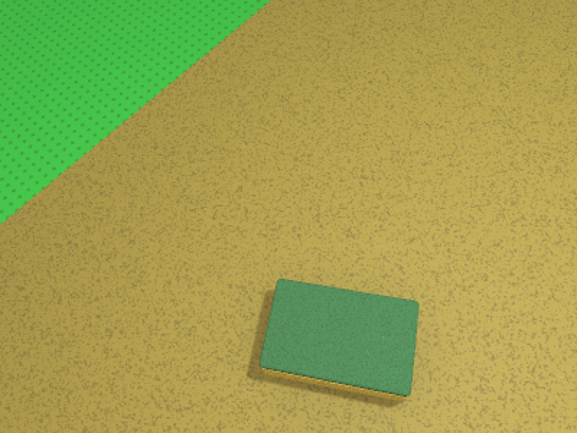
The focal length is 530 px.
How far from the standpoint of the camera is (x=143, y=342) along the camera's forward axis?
16.21 inches

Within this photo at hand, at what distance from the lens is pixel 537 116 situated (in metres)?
0.497

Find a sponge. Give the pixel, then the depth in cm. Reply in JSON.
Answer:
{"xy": [341, 339], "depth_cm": 37.9}

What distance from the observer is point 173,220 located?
464 mm

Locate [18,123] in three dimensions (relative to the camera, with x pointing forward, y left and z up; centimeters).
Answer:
(150.0, 79.0, 27.2)

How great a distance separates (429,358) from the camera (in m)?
0.396

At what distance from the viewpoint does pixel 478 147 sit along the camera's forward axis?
0.484 meters

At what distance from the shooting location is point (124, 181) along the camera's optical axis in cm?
48.7

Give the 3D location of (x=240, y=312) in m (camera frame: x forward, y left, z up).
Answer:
(0.420, 0.039, -0.077)

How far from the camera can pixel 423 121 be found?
50.1 cm

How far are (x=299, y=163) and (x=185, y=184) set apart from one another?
10.7 cm

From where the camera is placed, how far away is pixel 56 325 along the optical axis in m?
0.422

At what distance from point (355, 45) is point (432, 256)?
0.244 m
